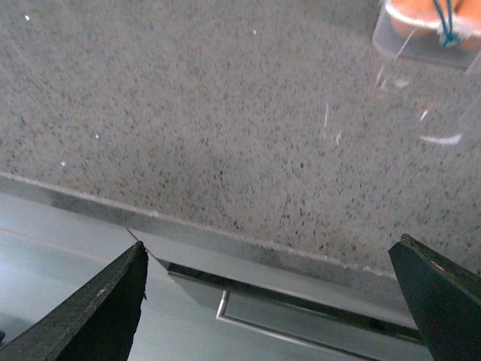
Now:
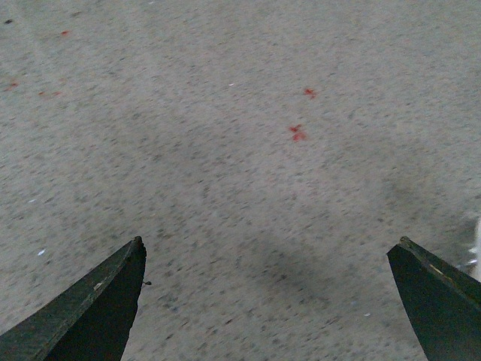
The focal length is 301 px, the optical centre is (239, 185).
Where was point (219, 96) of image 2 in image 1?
out of view
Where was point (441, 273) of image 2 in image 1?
on the gripper
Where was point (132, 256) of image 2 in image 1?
on the gripper
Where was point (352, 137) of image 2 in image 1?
out of view
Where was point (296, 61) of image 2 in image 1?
out of view
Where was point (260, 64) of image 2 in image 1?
out of view
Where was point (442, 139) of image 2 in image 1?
out of view
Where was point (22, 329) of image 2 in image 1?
on the gripper
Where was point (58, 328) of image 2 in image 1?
on the gripper
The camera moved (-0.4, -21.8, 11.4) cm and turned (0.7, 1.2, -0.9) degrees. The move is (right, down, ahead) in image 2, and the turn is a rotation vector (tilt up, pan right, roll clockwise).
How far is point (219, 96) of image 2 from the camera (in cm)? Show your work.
Match in image 1: out of view, so can't triangulate
Depth by eye ≈ 25.1 cm
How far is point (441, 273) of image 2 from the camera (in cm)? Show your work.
Match in image 1: it moves with the camera, so can't triangulate
Depth by eye ≈ 7.9 cm
